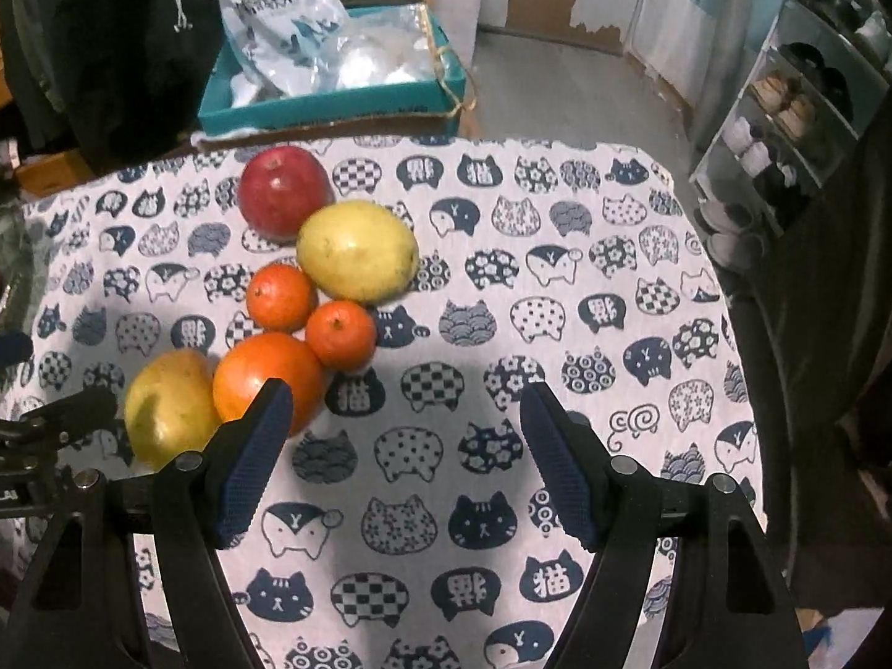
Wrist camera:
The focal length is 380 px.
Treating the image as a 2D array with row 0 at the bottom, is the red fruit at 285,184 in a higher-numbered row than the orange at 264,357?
yes

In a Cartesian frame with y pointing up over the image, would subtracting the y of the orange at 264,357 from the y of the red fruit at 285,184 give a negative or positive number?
positive

